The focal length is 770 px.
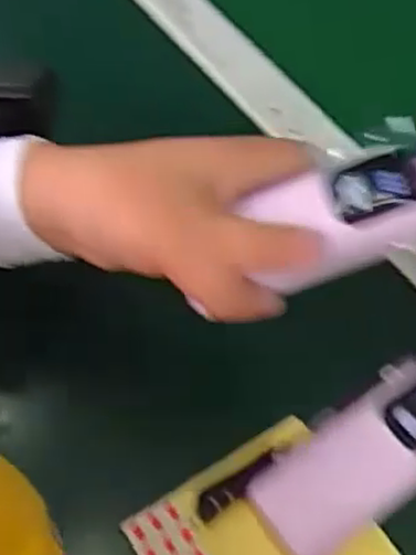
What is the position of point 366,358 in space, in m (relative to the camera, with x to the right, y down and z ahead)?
(0.088, 0.044, 0.434)

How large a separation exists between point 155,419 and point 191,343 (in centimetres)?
5.2

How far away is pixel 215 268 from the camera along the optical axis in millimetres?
303

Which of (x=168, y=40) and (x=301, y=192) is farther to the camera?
(x=168, y=40)

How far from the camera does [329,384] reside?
44.4cm

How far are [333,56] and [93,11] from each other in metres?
0.40

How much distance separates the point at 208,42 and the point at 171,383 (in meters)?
0.25

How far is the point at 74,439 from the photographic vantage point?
45.4cm

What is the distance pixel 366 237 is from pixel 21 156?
15.1 cm

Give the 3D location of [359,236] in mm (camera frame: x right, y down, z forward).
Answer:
(59, -16, 302)

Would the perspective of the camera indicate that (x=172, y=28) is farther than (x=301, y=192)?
Yes

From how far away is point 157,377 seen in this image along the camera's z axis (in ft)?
1.47

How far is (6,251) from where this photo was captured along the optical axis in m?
0.35

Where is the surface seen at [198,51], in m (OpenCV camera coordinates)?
(-0.007, -0.160, 0.535)

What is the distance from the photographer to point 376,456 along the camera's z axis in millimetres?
347

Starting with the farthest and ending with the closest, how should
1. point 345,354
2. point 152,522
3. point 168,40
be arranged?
point 168,40, point 345,354, point 152,522

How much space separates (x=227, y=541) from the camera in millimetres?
354

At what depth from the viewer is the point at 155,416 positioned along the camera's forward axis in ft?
1.49

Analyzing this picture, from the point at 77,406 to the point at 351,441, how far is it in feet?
0.56

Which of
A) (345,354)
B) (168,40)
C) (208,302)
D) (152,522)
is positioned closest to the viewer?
(208,302)

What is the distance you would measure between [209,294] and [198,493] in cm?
10.8

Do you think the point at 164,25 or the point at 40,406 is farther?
the point at 164,25

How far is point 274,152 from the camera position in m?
0.33
